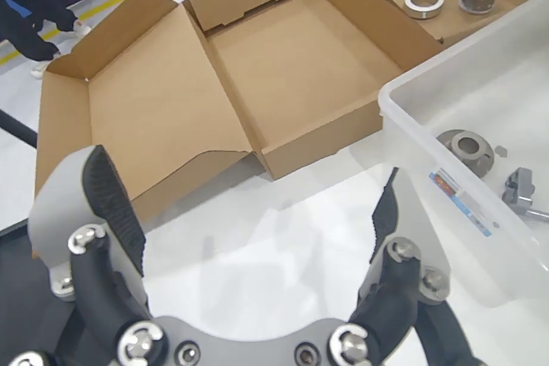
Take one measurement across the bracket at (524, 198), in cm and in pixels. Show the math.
Real span ≈ 4.7 cm
Opposite edges: (511, 174), (535, 220)
Span in the image = sqrt((535 - 511)^2 + (220 - 174)^2) = 52 px
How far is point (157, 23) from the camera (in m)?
0.432
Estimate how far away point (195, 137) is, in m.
0.312
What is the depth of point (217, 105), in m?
0.314
